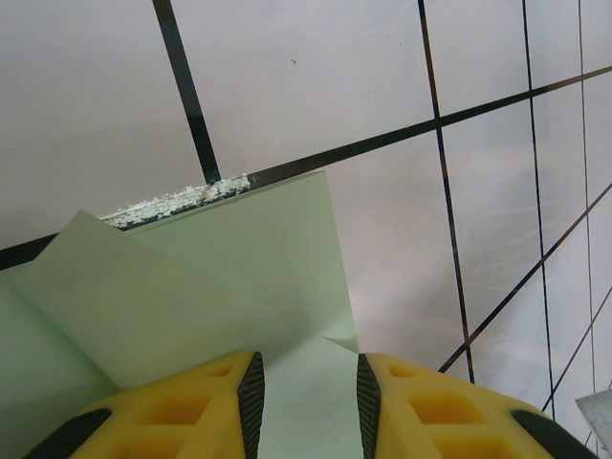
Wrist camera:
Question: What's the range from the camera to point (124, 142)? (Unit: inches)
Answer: Approximately 3.0 in.

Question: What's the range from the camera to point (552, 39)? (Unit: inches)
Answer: Approximately 8.8 in.

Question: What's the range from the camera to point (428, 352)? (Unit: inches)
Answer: Approximately 6.0 in.

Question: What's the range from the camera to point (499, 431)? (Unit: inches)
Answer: Approximately 2.2 in.

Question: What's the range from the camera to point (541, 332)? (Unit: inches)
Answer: Approximately 9.4 in.

